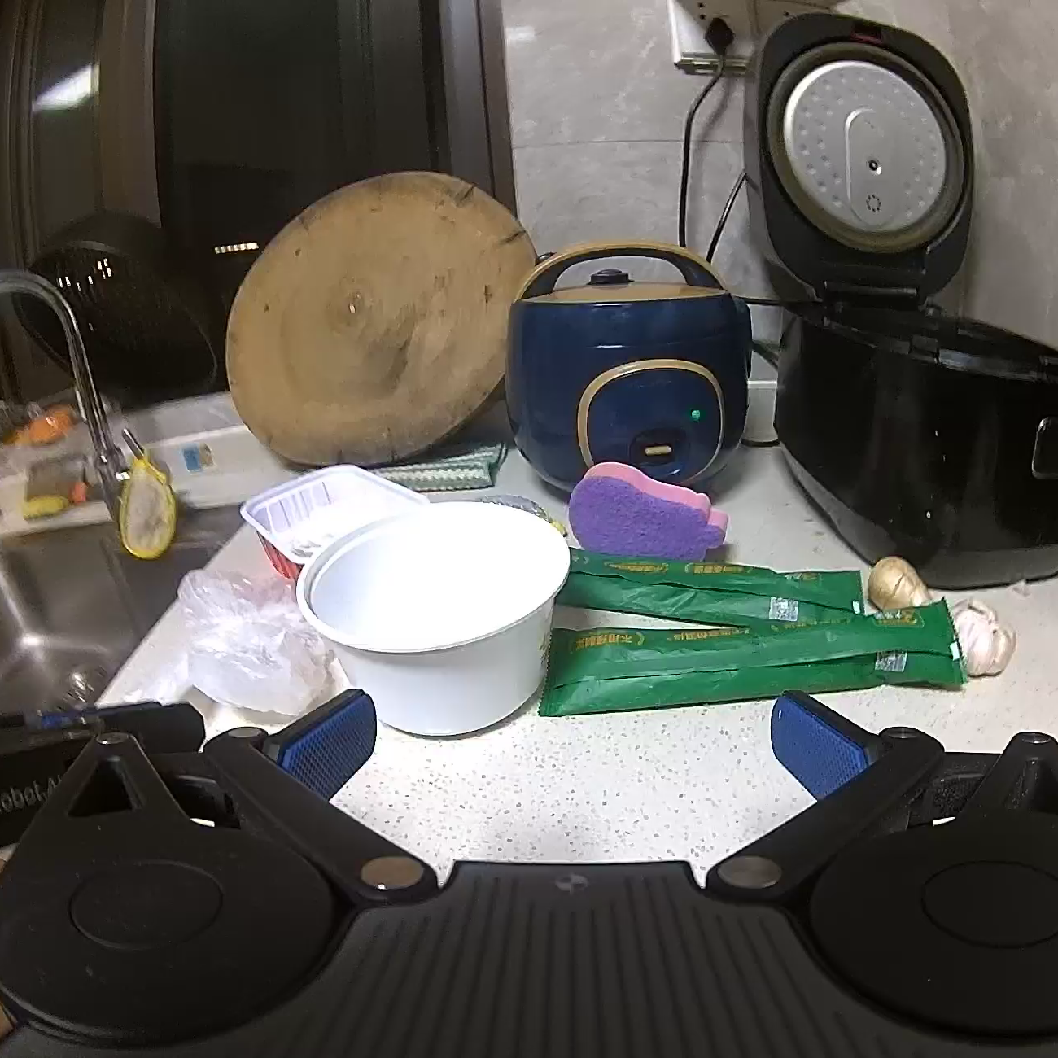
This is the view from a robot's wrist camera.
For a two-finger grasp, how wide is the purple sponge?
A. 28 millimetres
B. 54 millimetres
B
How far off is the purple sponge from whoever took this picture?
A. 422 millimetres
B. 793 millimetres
A
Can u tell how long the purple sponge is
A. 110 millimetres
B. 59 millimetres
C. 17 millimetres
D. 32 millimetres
A
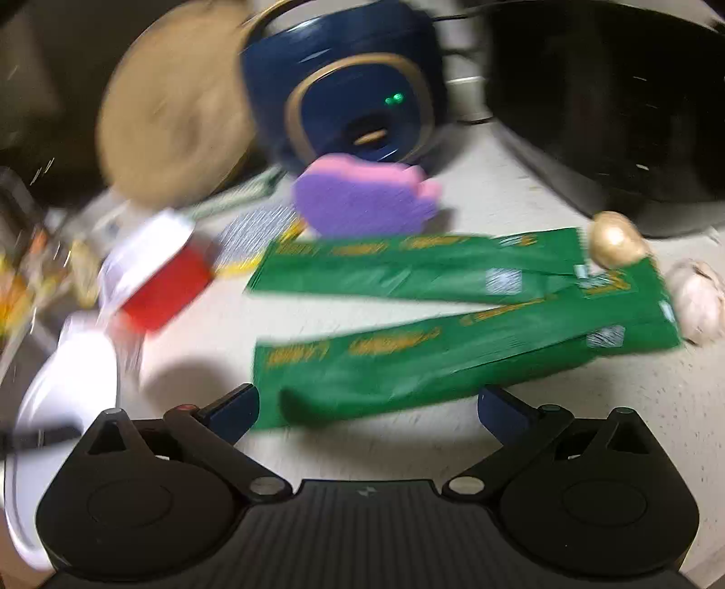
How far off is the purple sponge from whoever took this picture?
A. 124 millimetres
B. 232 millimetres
B
